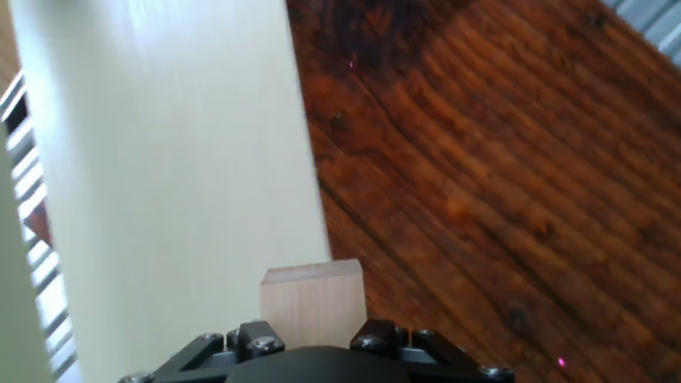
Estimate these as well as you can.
Could you figure out which of point column 524, row 209 and point column 42, row 100 is farther away?
Answer:
That would be point column 524, row 209.
Can you measure point column 42, row 100 to point column 560, row 380?
Answer:
About 56.5 centimeters.
How far does point column 132, row 349 lie from the point of view of this shot?
Answer:
I'd say 33.3 centimeters.
